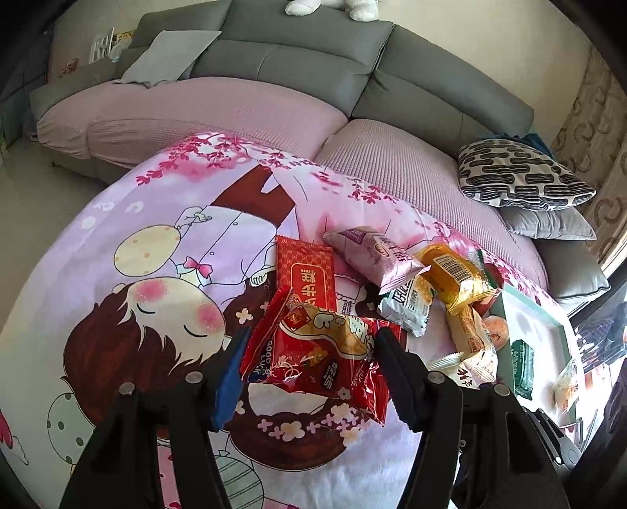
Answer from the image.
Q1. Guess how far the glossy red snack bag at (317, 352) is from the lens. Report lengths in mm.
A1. Maybe 105 mm.

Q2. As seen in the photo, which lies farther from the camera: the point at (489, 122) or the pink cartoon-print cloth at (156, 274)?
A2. The point at (489, 122) sits farther back.

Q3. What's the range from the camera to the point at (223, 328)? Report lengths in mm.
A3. I'd estimate 179 mm.

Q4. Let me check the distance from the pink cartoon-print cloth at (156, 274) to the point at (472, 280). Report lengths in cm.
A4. Best guess: 29.8 cm.

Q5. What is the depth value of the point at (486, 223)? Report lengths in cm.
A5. Estimated at 44.5 cm.

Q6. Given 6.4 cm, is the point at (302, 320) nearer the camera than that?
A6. no

